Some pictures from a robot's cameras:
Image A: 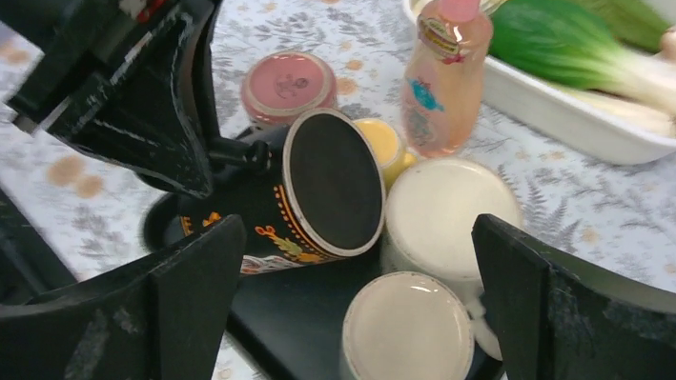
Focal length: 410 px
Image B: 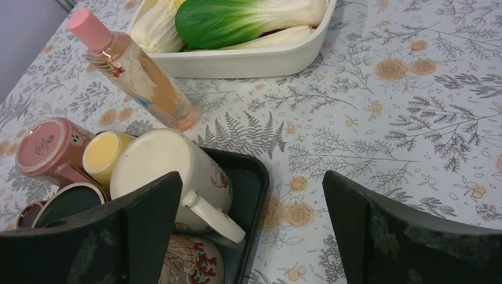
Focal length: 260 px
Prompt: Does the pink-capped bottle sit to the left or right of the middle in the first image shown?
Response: Right.

